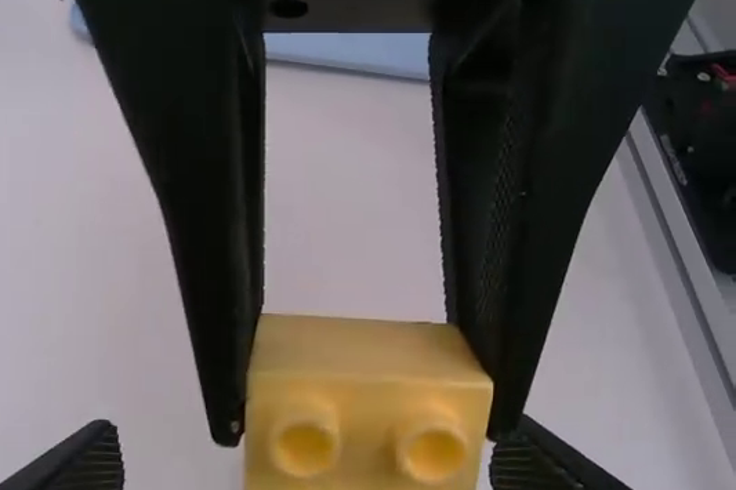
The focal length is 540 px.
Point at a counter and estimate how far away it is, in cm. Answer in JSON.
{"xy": [32, 249], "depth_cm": 35.3}
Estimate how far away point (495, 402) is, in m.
0.073
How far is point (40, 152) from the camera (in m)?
0.396
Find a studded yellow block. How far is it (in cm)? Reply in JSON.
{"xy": [366, 371], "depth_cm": 7.0}
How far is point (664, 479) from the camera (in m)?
0.324
